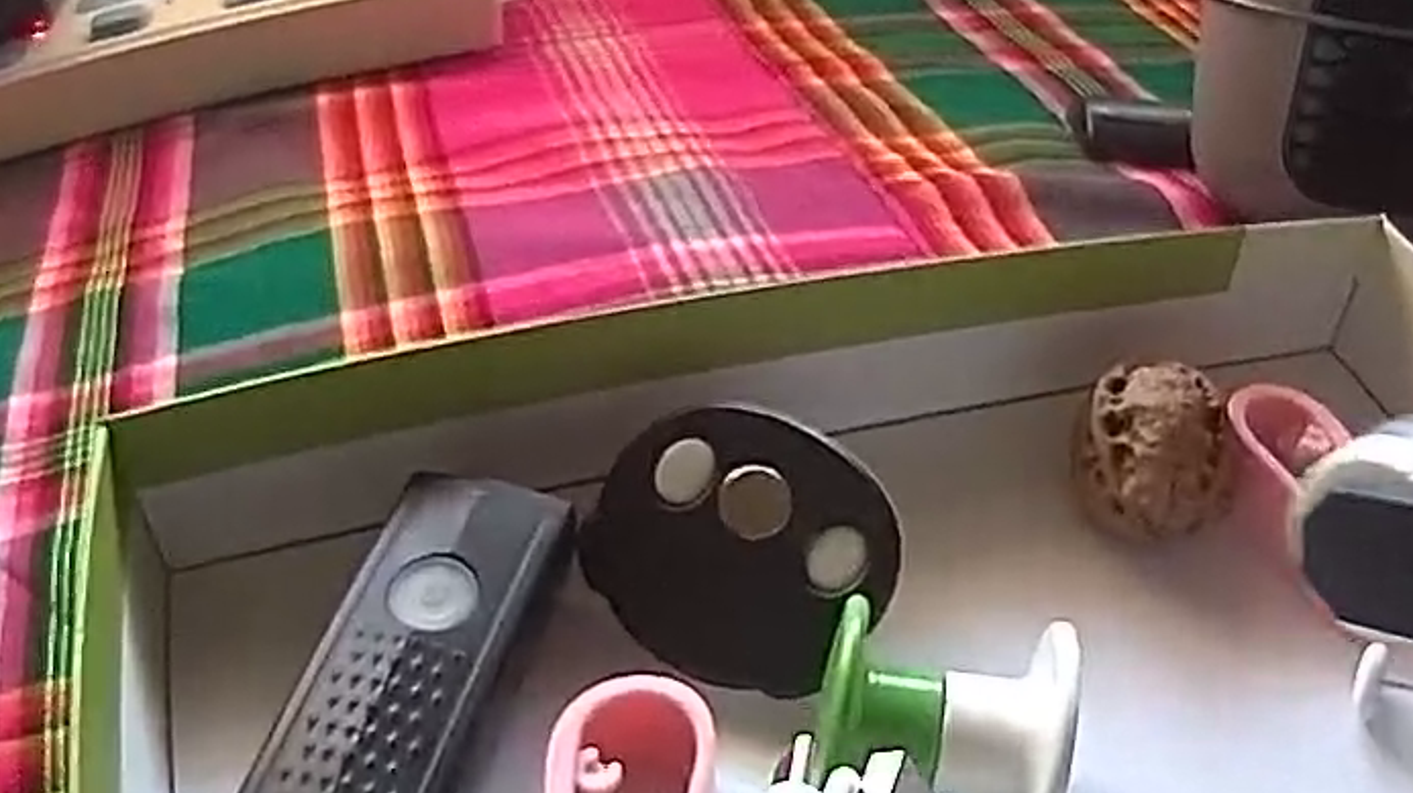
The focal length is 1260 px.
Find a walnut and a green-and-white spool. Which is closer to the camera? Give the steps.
Walnut: pixel (1148, 449), depth: about 19.6 cm
Green-and-white spool: pixel (955, 712), depth: about 15.4 cm
Compare the depths: 15.4 < 19.6
Closer to the camera: green-and-white spool
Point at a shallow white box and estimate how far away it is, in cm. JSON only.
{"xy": [153, 722], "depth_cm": 16.4}
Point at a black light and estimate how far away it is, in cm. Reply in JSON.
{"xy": [396, 692], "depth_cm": 15.3}
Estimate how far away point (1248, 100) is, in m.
0.261
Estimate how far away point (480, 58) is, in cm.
32.7
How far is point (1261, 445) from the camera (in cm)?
20.6
